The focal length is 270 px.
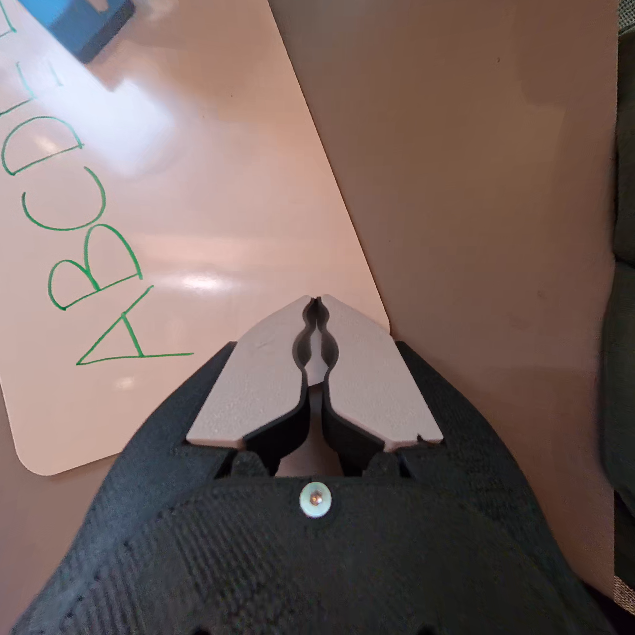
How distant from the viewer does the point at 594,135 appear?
14.0 centimetres

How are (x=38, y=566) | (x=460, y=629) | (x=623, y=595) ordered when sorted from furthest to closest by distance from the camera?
(x=38, y=566) → (x=623, y=595) → (x=460, y=629)

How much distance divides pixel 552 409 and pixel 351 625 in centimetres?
15.1

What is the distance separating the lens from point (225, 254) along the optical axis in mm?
155

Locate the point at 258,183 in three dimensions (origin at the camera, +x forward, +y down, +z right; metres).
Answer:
(0.156, -0.078, -0.034)

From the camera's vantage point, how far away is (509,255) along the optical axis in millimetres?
141

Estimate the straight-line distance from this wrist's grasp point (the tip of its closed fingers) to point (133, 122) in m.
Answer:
0.162

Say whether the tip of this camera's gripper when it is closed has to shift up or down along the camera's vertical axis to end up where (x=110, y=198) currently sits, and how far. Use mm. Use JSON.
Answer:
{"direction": "up", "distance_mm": 65}

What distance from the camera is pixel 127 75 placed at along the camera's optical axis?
0.550 ft

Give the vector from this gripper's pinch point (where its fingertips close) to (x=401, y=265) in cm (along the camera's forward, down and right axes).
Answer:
(0.2, -2.0, 4.7)

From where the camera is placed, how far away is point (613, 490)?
5.11 inches

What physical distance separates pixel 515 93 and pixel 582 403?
168mm

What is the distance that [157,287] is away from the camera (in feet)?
0.518

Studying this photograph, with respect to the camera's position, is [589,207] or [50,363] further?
[50,363]

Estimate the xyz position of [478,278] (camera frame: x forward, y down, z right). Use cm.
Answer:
(14.2, -2.1, 8.6)

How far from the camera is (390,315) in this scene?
5.72 inches

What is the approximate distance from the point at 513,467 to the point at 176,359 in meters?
0.157

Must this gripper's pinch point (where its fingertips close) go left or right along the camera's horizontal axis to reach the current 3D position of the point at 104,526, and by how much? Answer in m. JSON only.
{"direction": "left", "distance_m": 0.039}

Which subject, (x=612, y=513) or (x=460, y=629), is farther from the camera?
(x=612, y=513)

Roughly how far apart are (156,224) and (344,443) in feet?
0.535

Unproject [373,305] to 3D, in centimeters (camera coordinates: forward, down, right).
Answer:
(14.6, -0.7, 3.1)

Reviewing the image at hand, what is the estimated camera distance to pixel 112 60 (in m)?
0.169

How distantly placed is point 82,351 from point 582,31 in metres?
0.334

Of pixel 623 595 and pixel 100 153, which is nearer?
pixel 623 595

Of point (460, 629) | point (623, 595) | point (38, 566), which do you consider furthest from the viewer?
point (38, 566)

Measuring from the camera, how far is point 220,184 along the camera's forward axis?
158 millimetres

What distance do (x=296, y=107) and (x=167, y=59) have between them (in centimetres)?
9.0
